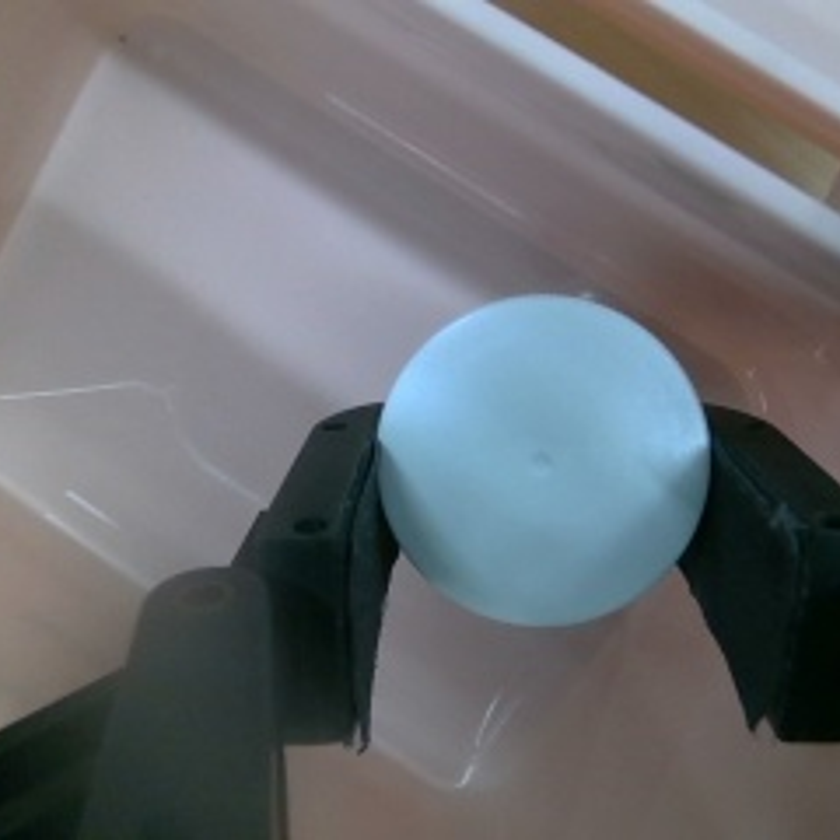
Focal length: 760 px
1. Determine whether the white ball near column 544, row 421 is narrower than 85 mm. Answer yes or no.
yes
